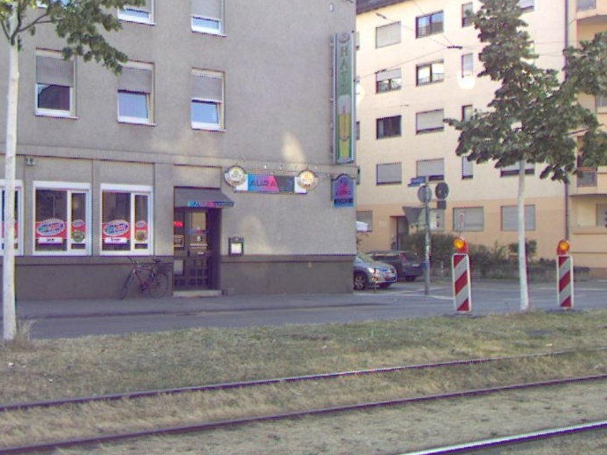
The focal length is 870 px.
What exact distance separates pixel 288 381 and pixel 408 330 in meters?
4.64

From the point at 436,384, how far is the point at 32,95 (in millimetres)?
15248

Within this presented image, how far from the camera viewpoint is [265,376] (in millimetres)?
9325

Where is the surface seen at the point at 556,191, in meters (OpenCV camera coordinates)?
(12.37, -1.78, 48.29)

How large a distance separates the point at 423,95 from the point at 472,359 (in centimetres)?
4367

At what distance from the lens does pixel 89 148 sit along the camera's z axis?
22472 millimetres

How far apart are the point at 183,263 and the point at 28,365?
15992 mm

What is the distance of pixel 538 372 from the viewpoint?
1045 cm

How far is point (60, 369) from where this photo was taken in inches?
360

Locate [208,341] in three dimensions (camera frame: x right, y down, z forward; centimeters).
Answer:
(-125, 144, 1141)

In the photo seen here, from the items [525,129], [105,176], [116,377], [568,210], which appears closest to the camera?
[116,377]

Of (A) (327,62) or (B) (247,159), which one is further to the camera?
(A) (327,62)

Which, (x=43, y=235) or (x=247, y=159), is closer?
(x=43, y=235)

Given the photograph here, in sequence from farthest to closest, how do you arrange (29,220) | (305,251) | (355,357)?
(305,251), (29,220), (355,357)

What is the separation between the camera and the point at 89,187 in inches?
887

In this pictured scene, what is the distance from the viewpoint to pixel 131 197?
23.8 meters

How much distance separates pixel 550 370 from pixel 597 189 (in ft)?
130

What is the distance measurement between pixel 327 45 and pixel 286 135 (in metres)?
3.35

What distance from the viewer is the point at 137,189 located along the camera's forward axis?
23717 mm

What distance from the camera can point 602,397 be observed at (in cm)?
899

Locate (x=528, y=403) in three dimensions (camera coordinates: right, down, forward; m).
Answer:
(1.94, 1.52, 8.51)

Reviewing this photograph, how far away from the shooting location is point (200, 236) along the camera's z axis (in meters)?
25.9

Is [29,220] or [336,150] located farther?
[336,150]
